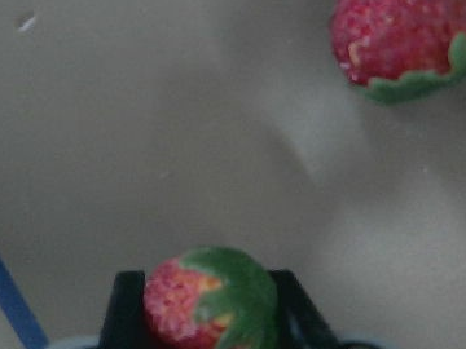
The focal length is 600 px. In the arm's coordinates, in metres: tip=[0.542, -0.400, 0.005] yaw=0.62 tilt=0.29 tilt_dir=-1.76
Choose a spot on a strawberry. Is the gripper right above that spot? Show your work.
Strawberry: at (414, 30)
Going straight down, the gripper lands at: (205, 307)
Offset right in the picture ≈ 0.041 m
Offset up in the picture ≈ 0.080 m
Picture right, in the arm's axes = (cos(yaw), sin(yaw)) = (cos(0.62), sin(0.62)) = (0.814, 0.581)
Picture up, in the arm's axes = (-sin(yaw), cos(yaw)) = (-0.581, 0.814)
Move = offset right × picture right + offset up × picture up = 0.041 × (0.814, 0.581) + 0.080 × (-0.581, 0.814) = (-0.013, 0.089) m
Goal = tip + move = (0.542, -0.400) + (-0.013, 0.089) = (0.529, -0.311) m
Distance to move = √((-0.013)² + 0.089²) = 0.090 m
Lined up (within 0.02 m)? 0.090 ≥ 0.02, so no
